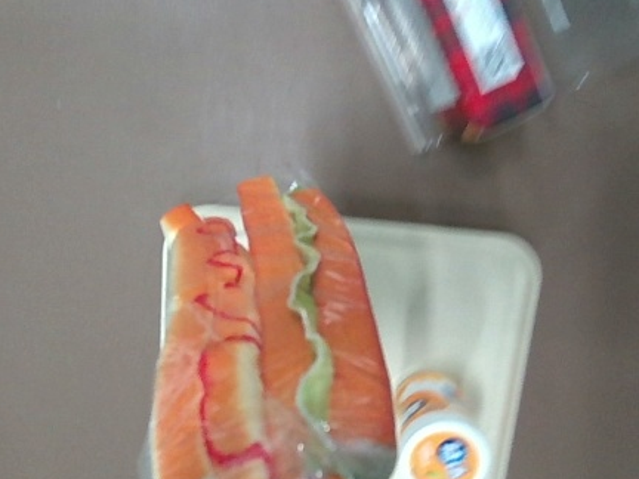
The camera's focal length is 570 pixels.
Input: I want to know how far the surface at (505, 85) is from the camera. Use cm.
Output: That's 28 cm.
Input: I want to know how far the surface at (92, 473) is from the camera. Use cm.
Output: That's 45 cm.
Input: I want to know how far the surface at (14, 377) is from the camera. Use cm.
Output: That's 44 cm.
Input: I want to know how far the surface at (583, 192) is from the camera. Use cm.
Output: That's 39 cm.
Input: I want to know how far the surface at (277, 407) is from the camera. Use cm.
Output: That's 10 cm.
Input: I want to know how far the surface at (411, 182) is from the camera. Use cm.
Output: That's 40 cm.
